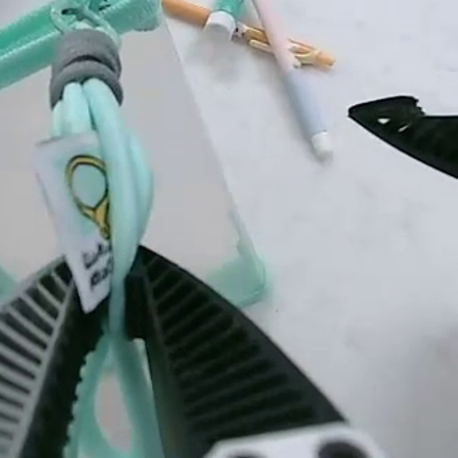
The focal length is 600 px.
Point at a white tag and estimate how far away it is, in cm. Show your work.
Location: (68, 162)
Opposite edges: (62, 138), (102, 298)
Apparent size = √((102 − 62)² + (298 − 138)²) = 165 px
Physical size ≈ 3.3 cm
Distance from the camera = focal length × physical size / apparent size = 600 × 3.3 / 165 = 12.0 cm
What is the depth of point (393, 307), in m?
0.336
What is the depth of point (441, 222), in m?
0.347
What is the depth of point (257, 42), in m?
0.427
